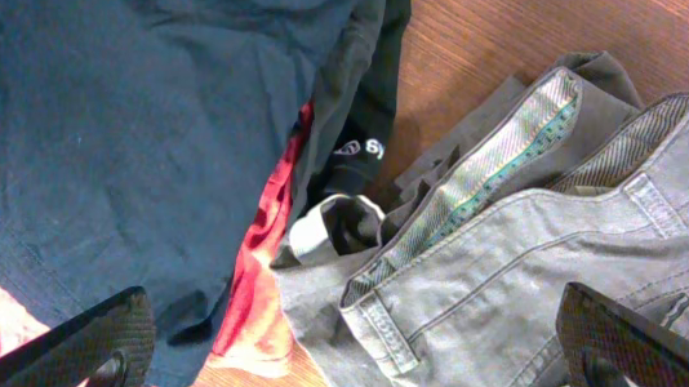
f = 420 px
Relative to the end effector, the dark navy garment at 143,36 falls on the left.
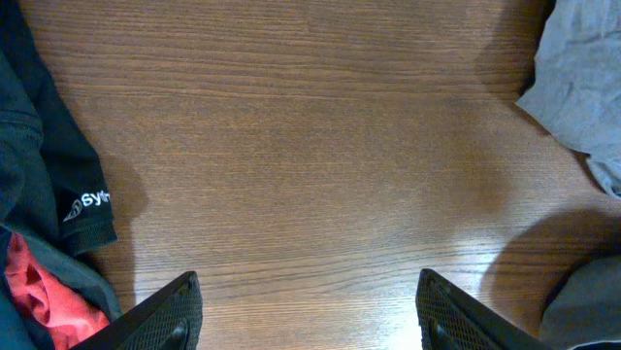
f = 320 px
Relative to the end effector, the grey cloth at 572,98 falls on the right.
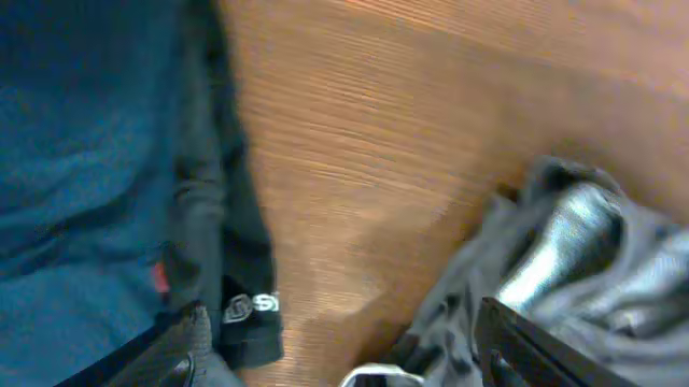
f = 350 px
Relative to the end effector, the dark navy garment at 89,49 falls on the left.
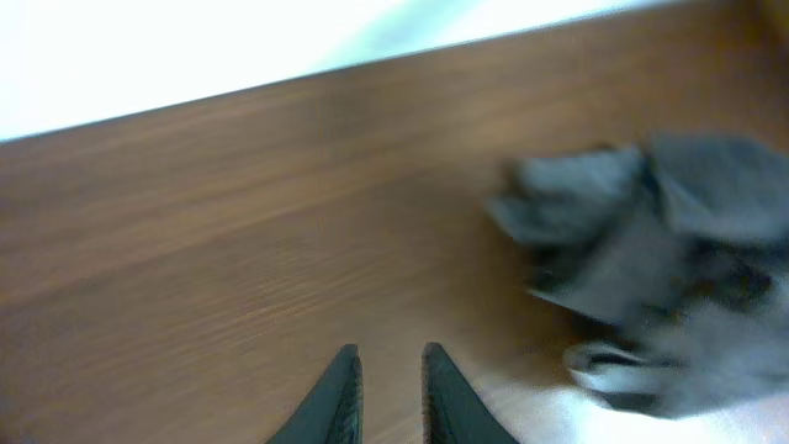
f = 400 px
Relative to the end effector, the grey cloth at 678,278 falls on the right.
